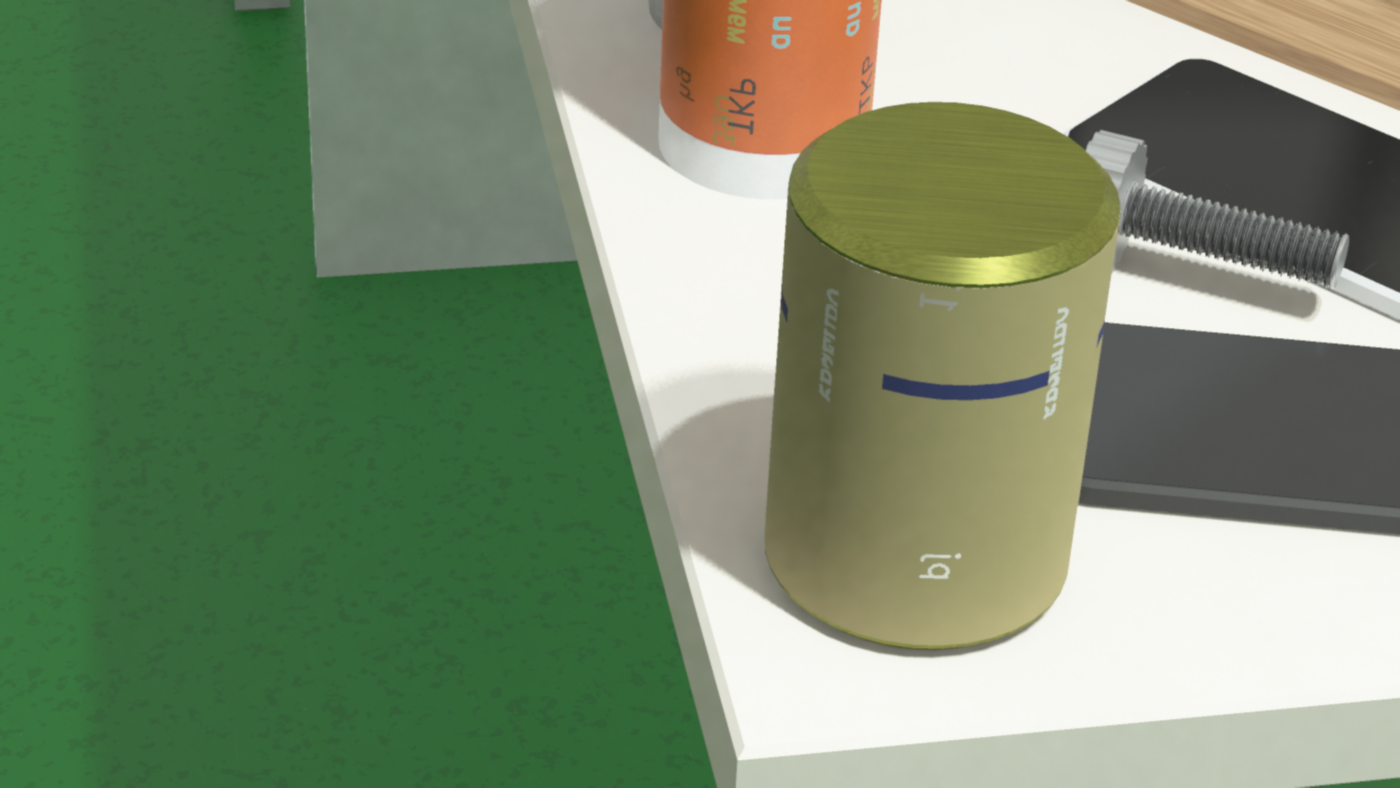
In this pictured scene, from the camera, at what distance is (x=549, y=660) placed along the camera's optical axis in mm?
2042

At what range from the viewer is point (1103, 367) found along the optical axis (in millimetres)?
776

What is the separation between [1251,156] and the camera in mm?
867

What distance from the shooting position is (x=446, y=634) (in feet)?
6.760

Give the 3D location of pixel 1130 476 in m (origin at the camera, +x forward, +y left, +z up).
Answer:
(0.738, -0.108, -0.021)

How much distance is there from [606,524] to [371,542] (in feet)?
0.564

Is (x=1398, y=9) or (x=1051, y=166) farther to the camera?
(x=1398, y=9)

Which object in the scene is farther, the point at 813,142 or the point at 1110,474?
the point at 1110,474

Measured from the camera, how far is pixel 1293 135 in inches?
34.56

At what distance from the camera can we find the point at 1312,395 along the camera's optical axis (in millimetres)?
770

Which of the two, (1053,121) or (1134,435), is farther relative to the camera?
(1053,121)

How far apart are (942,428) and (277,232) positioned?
1866 mm

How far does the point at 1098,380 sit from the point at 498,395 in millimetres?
1543

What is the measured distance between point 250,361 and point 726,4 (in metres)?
1.541

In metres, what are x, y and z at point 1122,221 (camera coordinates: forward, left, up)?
(0.814, -0.116, 0.048)

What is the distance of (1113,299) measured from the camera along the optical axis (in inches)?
32.19

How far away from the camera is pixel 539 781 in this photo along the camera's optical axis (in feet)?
6.379
